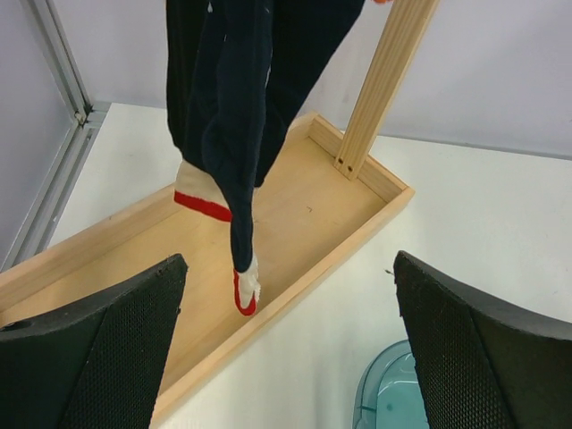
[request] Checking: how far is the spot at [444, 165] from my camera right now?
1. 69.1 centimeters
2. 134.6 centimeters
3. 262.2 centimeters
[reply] 1. 69.1 centimeters
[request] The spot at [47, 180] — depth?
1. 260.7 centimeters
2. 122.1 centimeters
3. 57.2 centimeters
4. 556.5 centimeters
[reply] 3. 57.2 centimeters
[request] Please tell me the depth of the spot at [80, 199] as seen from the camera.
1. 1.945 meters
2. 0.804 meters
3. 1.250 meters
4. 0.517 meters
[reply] 4. 0.517 meters
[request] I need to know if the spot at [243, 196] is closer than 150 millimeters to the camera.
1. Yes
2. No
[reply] 2. No
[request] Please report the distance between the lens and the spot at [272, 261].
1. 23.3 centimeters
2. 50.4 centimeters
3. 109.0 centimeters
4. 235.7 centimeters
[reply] 2. 50.4 centimeters
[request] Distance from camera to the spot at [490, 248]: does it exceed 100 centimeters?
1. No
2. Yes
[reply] 1. No
